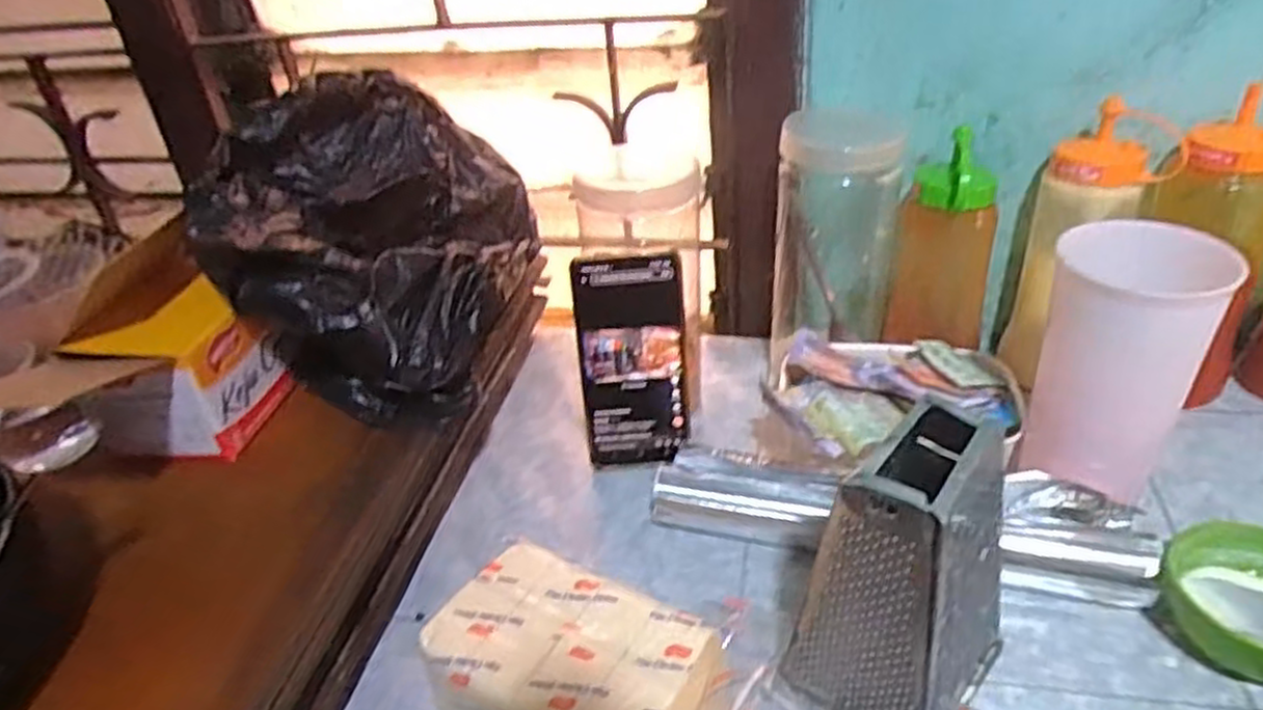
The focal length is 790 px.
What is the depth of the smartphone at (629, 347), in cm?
57.1
